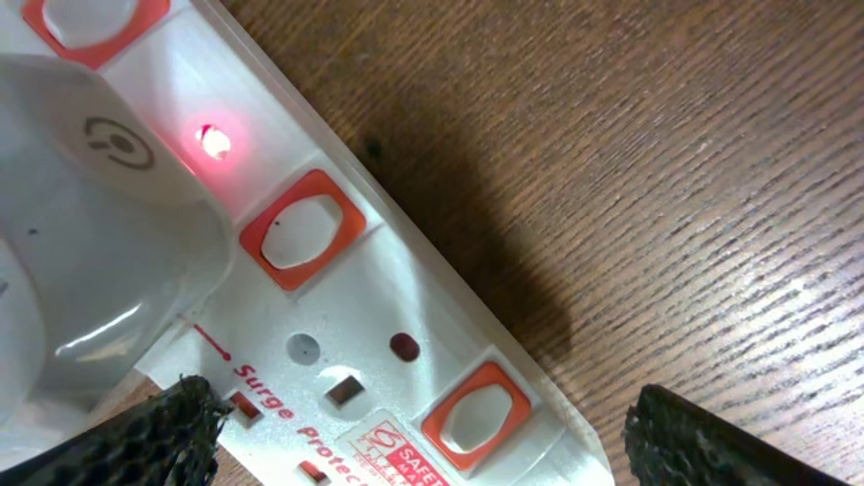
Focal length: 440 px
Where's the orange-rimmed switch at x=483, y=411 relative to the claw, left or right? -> right
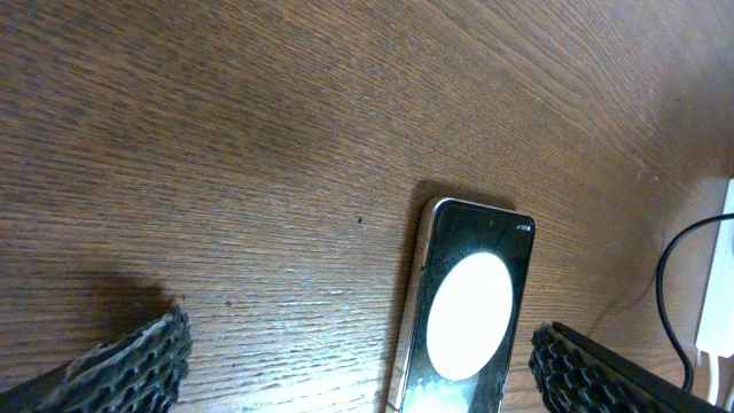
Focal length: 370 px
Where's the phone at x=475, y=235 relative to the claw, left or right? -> right
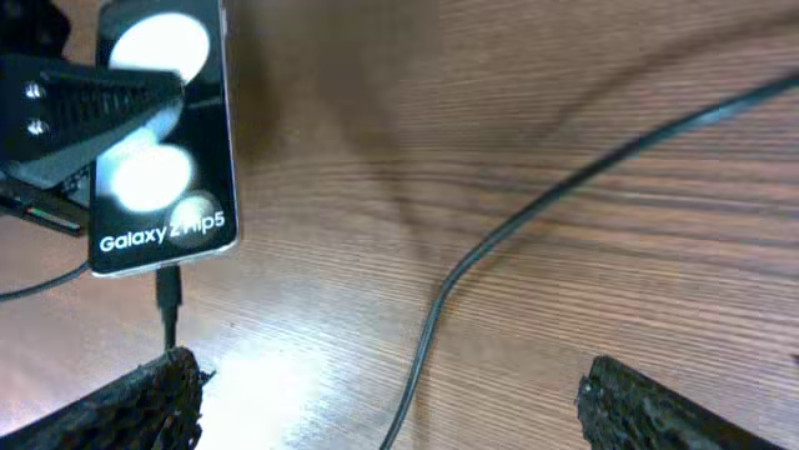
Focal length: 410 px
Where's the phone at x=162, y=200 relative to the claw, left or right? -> left
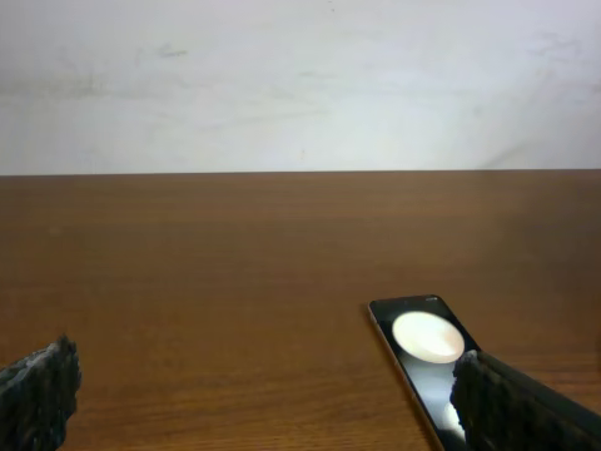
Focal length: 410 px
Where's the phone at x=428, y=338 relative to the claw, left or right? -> right
